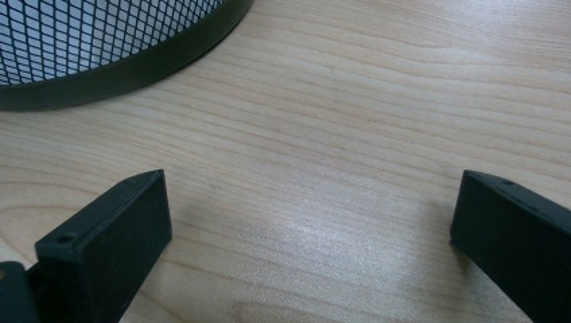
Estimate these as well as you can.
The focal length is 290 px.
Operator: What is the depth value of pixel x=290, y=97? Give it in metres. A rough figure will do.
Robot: 0.13 m from the camera.
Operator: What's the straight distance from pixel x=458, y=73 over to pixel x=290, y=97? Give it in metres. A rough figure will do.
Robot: They're about 0.08 m apart.
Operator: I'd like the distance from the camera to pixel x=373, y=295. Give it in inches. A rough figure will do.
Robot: Close to 4 in.
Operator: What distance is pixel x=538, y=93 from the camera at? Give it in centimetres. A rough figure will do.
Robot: 13 cm or so.
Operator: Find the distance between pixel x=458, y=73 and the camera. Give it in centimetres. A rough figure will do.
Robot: It's about 13 cm away.
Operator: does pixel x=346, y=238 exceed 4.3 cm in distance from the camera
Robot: Yes
